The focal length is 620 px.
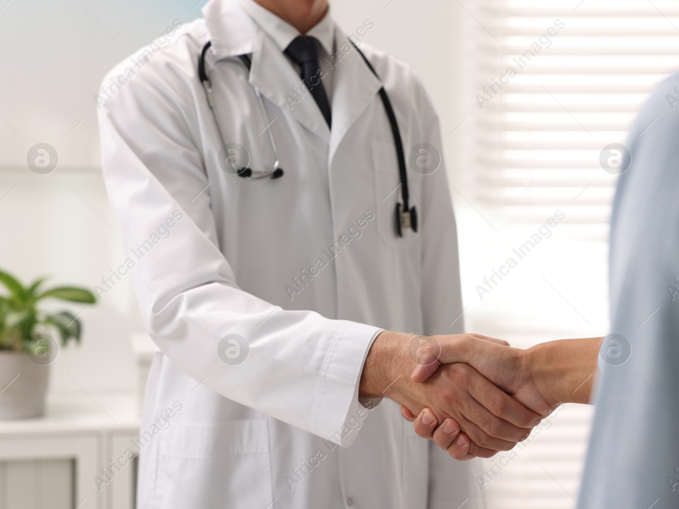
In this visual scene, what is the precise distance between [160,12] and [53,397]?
1.24 metres

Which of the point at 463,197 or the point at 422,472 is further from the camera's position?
the point at 463,197

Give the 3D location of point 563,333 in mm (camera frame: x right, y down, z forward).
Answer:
(639, 225, 1783)

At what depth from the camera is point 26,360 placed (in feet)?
5.34

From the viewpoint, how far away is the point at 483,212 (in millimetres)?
1960

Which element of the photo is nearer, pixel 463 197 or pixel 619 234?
pixel 619 234

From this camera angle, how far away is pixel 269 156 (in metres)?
1.03

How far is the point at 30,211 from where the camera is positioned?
6.31ft

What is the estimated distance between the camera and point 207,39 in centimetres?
110

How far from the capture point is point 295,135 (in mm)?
1061

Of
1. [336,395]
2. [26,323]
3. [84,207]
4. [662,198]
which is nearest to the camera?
[662,198]

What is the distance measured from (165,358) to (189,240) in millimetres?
248

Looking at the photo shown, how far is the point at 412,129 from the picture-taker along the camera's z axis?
4.01 ft

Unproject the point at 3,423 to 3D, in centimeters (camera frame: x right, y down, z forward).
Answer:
(-89, 45, 162)

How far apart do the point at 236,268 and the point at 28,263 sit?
1.22m

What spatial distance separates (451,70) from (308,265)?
120 centimetres

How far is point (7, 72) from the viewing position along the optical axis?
184cm

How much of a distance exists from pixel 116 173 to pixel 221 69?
0.27 m

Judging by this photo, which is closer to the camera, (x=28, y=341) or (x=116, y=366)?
(x=28, y=341)

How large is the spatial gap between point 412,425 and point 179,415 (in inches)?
16.2

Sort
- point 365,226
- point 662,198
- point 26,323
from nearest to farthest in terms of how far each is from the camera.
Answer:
point 662,198 → point 365,226 → point 26,323

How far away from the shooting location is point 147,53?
104cm

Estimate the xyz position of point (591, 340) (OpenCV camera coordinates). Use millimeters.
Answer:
(371, 127, 920)
